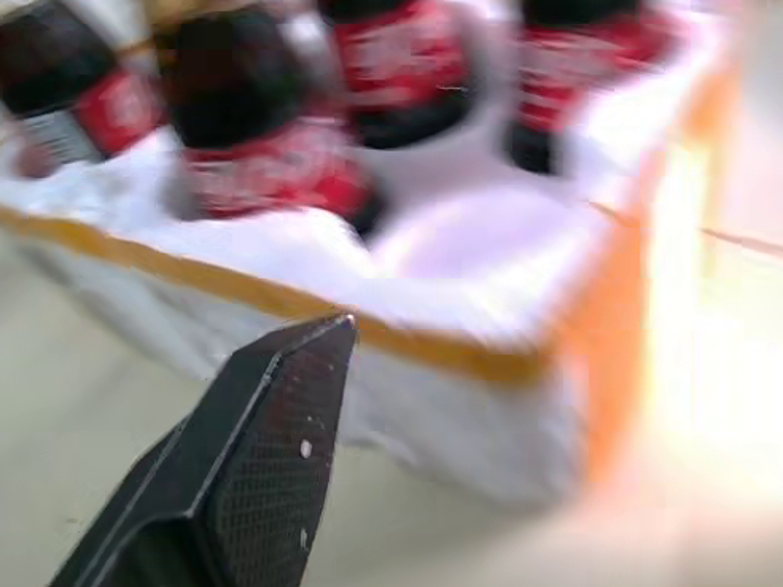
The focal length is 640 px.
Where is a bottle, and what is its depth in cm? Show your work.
Pixel: (403, 58)
Edge pixels: (333, 42), (448, 8)
Span in the image = sqrt((448 - 333)^2 + (42 - 8)^2) = 120 px
Real span ≈ 4.0 cm
Depth = focal length * real span / span in the image = 640 * 4.0 / 120 = 21.3 cm
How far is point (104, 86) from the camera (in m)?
0.207
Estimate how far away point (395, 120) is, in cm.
22.4
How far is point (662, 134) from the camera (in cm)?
14.3
